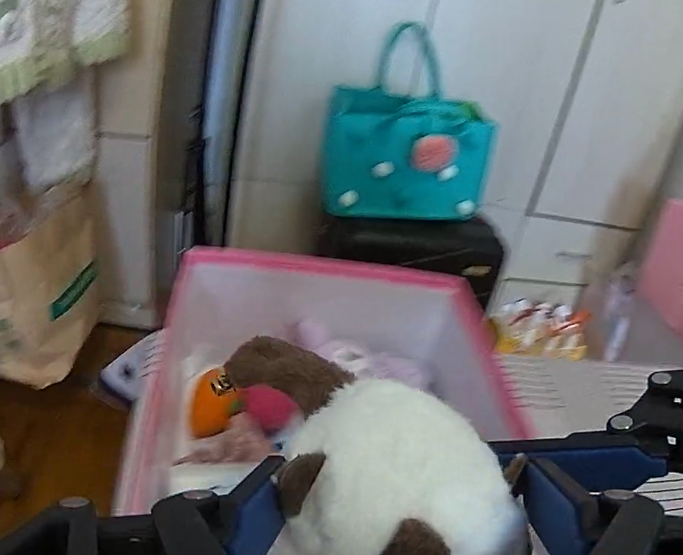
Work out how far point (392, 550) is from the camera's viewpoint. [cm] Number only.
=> 12.5
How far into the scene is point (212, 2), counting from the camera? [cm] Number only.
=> 115.6
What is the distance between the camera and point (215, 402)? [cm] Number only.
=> 36.8
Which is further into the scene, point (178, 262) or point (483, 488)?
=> point (178, 262)
